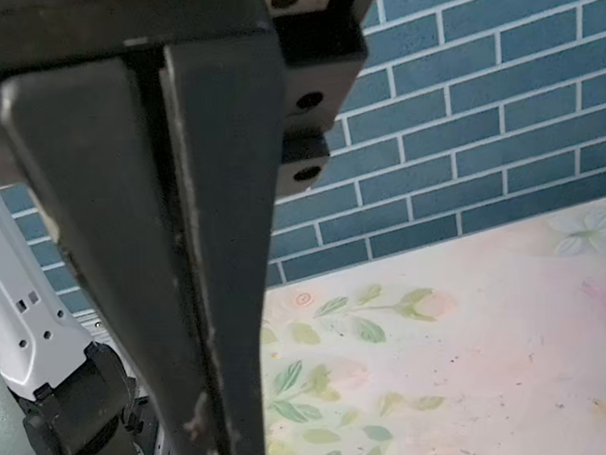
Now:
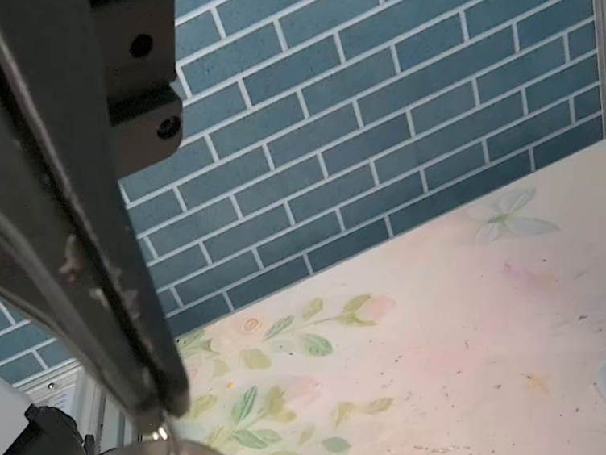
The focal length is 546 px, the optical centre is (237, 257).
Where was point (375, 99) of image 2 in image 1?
[469, 88]
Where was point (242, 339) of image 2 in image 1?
[293, 312]
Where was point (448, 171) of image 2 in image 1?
[533, 176]
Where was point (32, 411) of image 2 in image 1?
[91, 348]
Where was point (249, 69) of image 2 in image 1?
hidden
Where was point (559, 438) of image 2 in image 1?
out of view
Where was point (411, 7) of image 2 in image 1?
out of view
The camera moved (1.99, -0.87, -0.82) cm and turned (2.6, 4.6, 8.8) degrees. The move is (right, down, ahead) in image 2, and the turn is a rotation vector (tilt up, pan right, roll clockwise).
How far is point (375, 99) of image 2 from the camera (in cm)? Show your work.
Same point in image 1: (469, 88)
Lens distortion: small, but non-square pixels can throw off triangulation
Estimated depth ≈ 70.0 cm
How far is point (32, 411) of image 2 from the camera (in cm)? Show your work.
Same point in image 1: (91, 348)
Lens distortion: small, but non-square pixels can throw off triangulation
Estimated depth ≈ 44.3 cm
